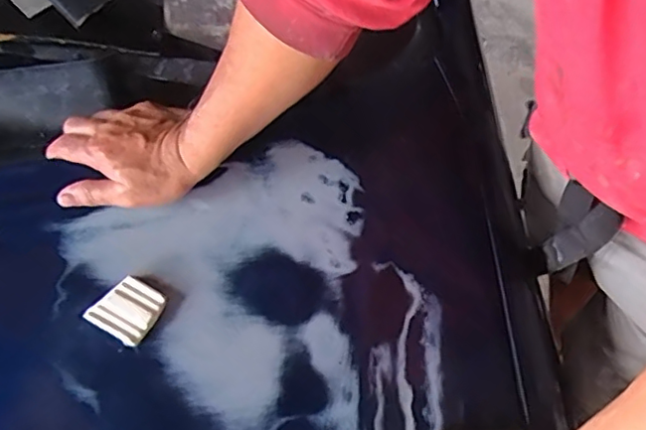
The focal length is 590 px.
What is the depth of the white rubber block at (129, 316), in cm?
51.5
